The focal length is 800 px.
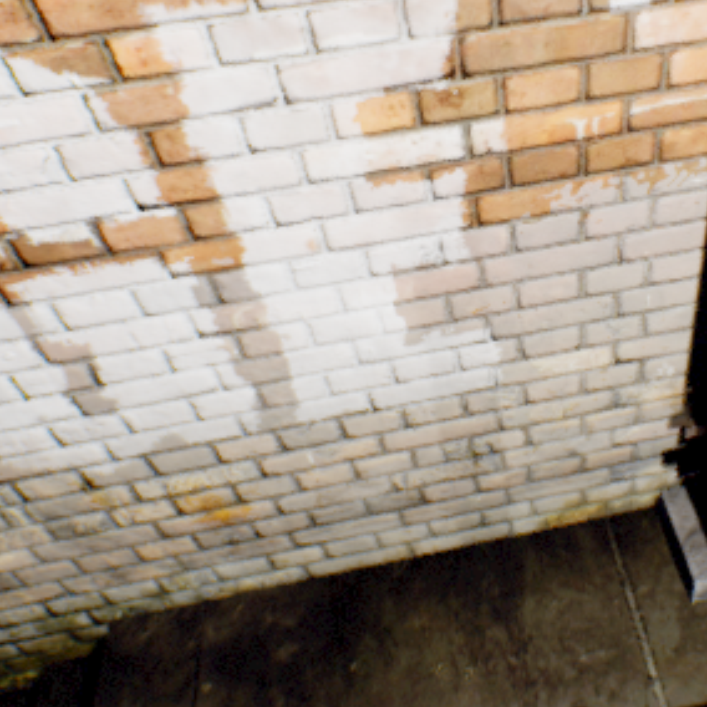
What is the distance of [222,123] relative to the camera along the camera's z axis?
1.41 metres

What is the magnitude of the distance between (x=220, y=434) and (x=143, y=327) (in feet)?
1.35

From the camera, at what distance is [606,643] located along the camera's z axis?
2.34m

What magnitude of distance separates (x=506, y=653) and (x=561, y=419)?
69cm

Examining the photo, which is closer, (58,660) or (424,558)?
(424,558)

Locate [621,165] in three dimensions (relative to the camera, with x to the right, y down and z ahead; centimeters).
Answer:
(54, -38, 152)

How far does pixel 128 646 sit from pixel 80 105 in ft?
5.89

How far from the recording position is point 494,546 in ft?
8.51

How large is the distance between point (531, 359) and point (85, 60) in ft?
3.94

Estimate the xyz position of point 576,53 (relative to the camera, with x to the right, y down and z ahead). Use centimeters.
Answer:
(39, -53, 131)

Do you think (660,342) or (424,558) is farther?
(424,558)

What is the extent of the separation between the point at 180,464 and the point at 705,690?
1493 mm

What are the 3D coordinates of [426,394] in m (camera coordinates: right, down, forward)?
(0.19, 0.09, 2.05)

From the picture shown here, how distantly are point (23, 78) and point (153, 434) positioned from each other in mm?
985

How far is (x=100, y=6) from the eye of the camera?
122 centimetres

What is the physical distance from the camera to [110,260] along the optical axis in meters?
1.66

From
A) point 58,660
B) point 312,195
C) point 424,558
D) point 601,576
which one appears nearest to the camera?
point 312,195

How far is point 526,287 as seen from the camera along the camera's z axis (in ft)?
5.84

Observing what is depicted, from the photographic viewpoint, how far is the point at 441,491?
2.38m

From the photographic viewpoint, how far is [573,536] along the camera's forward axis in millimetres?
2550

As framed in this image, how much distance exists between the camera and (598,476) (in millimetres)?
2398

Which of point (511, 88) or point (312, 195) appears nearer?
point (511, 88)

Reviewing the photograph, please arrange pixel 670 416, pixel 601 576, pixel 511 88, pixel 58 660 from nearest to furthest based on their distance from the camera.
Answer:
pixel 511 88, pixel 670 416, pixel 601 576, pixel 58 660
